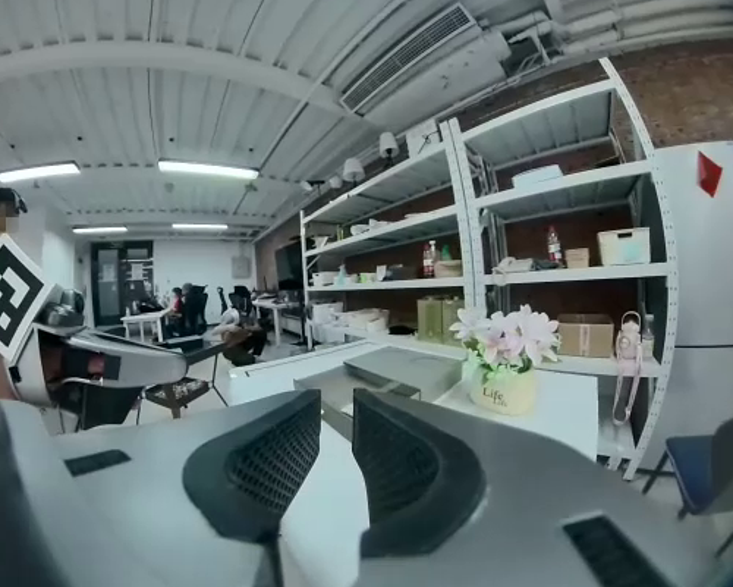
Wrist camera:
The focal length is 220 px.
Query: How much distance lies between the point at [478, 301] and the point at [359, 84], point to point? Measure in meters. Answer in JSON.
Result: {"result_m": 1.88}
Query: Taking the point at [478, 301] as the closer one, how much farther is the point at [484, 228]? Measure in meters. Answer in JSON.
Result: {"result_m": 0.45}
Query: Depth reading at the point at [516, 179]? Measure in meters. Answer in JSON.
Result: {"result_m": 0.97}
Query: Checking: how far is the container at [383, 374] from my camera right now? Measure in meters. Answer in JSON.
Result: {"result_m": 0.47}
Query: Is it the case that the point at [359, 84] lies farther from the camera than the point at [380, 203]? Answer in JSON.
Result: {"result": false}
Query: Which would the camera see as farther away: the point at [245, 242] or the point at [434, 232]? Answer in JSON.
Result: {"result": "point at [245, 242]"}
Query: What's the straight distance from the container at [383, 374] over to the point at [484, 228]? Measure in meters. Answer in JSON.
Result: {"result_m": 1.64}
